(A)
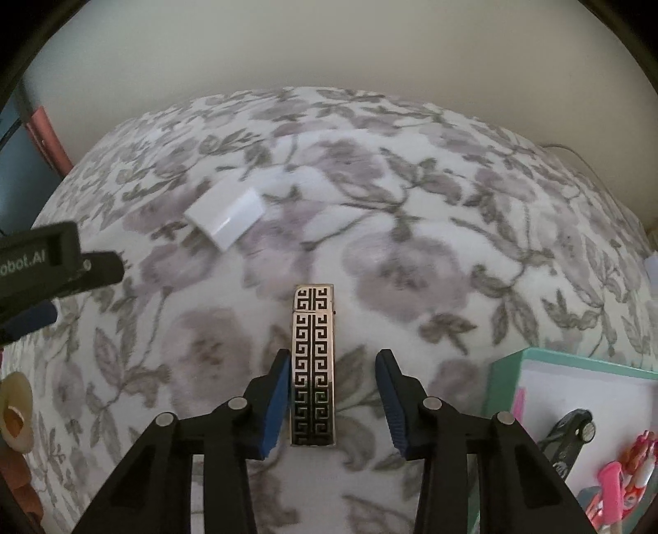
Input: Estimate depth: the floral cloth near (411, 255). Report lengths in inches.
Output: 5.9
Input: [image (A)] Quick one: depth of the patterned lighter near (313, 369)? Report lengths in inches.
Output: 4.5
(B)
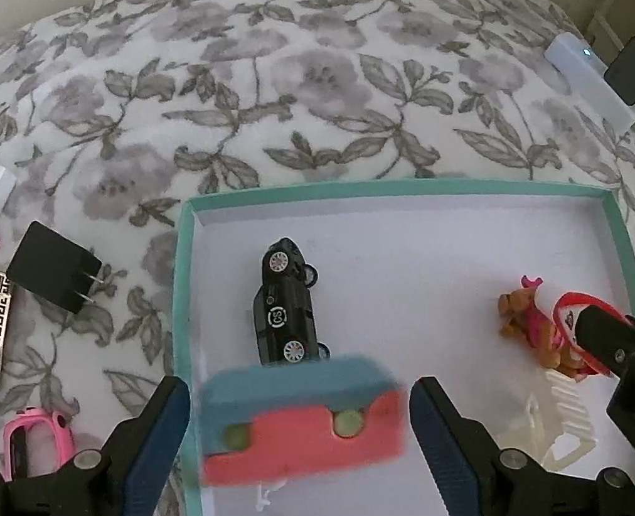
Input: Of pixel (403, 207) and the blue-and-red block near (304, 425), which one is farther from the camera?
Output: pixel (403, 207)
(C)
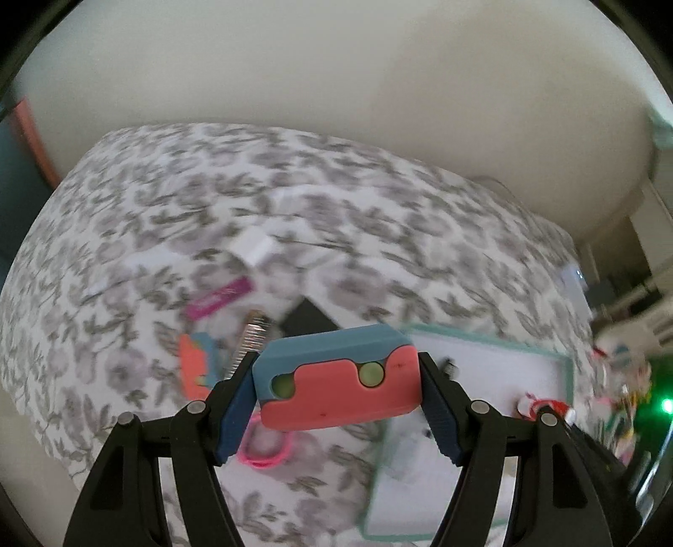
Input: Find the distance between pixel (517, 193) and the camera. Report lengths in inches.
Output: 16.9
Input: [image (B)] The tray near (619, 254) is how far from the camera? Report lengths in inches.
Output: 8.6
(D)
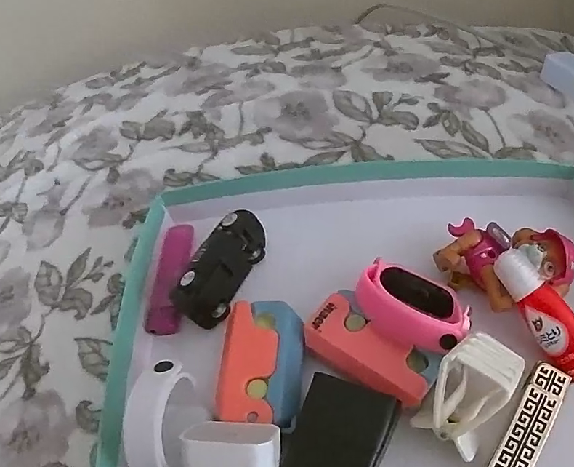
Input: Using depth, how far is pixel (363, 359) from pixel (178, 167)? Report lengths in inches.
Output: 9.3
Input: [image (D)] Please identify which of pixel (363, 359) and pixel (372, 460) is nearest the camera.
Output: pixel (372, 460)
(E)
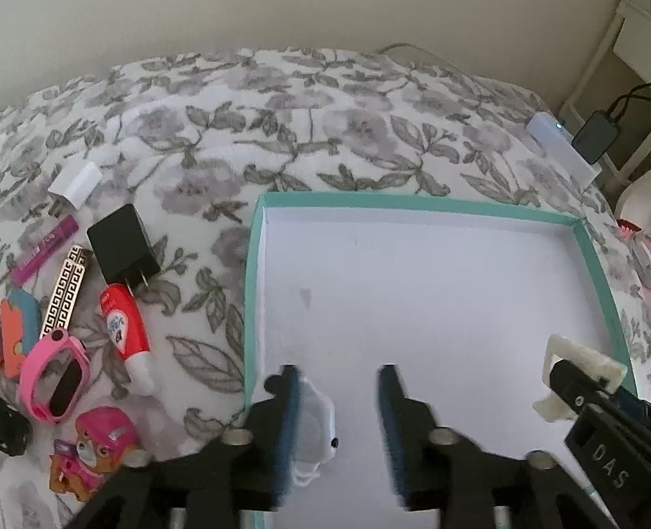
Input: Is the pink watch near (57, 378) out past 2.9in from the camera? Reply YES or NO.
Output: YES
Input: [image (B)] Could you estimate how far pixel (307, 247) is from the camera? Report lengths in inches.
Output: 8.9
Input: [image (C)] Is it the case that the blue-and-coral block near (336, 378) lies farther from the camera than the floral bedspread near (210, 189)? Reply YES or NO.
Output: NO
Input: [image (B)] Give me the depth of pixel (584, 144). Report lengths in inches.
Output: 10.9
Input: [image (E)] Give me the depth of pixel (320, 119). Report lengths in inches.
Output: 12.5
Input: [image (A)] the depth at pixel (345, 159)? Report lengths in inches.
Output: 7.7
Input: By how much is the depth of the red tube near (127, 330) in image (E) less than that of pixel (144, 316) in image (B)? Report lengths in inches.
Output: 1.3
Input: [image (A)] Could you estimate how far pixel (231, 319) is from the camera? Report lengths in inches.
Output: 5.5
